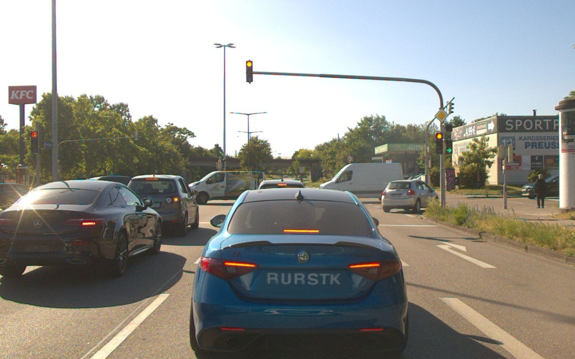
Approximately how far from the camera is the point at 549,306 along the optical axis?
7485 millimetres

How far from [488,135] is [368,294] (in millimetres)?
56393

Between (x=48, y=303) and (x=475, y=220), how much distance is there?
46.6 feet

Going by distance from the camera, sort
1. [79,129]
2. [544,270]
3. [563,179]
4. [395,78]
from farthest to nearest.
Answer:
[79,129] → [395,78] → [563,179] → [544,270]

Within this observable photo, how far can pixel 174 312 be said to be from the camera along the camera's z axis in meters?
7.05

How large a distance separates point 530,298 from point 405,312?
13.9 ft

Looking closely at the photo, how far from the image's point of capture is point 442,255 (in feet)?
41.2

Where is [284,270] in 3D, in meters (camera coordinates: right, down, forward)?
(-0.02, 0.66, 4.60)

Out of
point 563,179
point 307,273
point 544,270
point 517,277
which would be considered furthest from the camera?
point 563,179

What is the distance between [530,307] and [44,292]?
6352mm

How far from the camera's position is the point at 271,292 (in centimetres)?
458

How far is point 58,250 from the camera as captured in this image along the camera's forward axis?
835 cm

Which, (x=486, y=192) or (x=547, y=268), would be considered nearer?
(x=547, y=268)

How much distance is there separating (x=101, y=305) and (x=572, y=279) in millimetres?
7209

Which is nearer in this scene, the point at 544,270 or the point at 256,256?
the point at 256,256

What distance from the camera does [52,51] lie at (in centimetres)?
2568

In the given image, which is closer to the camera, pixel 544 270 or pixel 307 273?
pixel 307 273

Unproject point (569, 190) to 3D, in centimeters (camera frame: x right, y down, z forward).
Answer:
(1054, 38, 2251)

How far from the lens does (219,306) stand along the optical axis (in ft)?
15.2

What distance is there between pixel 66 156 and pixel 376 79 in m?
54.0

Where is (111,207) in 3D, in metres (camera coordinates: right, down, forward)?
(-2.78, 0.42, 9.61)

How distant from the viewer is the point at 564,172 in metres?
22.7

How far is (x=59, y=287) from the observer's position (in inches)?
337
